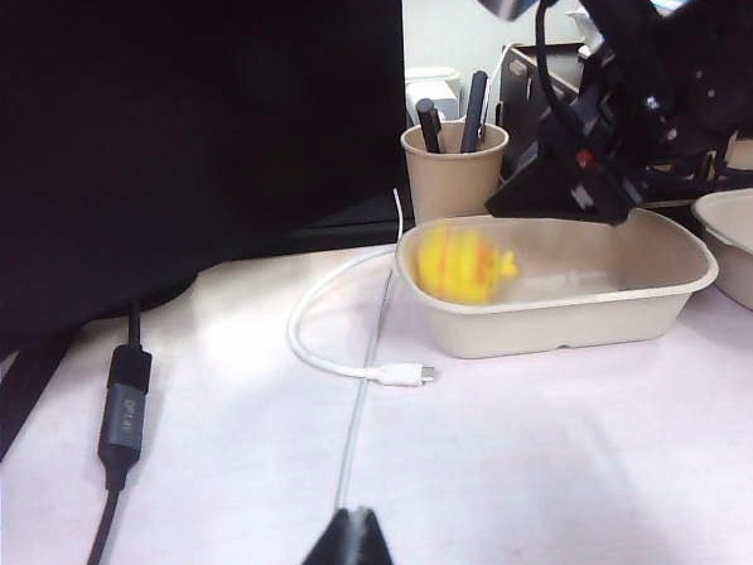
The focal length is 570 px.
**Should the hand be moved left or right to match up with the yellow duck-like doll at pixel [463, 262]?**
right

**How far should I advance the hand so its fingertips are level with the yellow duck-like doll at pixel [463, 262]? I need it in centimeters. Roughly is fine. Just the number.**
27

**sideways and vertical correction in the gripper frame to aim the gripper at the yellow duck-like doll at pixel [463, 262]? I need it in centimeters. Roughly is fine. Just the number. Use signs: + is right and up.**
(4, -8)

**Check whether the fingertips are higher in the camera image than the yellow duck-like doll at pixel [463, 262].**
no

